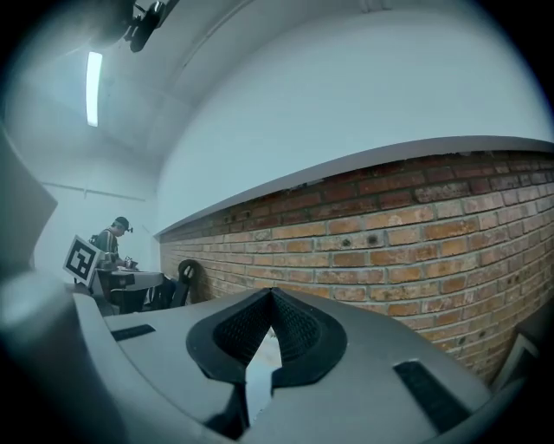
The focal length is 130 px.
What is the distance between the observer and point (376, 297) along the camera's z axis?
1.078 feet

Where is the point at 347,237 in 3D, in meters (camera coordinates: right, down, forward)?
(0.241, 0.048, 0.408)

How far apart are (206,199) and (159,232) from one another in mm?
1648

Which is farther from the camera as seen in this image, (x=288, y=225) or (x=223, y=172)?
(x=223, y=172)

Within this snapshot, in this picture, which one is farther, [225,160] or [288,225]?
[225,160]

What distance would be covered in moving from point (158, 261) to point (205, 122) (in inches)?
100.00

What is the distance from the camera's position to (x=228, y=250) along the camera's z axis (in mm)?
750

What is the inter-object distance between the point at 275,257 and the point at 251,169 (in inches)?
14.98

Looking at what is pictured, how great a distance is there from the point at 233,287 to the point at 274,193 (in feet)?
1.875

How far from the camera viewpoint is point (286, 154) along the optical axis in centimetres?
40.2

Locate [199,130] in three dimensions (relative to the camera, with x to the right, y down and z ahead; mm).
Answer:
(-705, -851, 958)

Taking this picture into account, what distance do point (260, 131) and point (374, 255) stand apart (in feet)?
2.068

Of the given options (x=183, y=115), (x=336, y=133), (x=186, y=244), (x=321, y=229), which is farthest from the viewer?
(x=183, y=115)

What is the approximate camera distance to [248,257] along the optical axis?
25.52 inches

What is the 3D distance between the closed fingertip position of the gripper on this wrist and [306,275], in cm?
41.3

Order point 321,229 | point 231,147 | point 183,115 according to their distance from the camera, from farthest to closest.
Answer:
point 183,115 > point 231,147 > point 321,229

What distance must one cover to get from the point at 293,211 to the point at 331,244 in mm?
200

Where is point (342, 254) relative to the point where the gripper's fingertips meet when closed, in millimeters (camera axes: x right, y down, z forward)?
(232, 54, 305)

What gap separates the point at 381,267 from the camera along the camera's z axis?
336mm

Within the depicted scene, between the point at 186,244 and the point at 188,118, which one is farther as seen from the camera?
the point at 188,118

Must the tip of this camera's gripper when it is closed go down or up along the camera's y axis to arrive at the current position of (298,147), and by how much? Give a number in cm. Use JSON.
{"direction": "up", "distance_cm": 29.2}

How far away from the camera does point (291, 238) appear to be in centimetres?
53.0

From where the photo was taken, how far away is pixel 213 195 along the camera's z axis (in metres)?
0.635

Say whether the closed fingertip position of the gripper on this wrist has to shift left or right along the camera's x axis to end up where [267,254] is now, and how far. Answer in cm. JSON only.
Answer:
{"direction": "left", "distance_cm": 3.4}

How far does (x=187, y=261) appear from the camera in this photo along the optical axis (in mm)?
924

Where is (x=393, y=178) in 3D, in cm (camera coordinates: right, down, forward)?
(38.5, -14.7, 33.3)

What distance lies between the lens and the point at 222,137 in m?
0.666
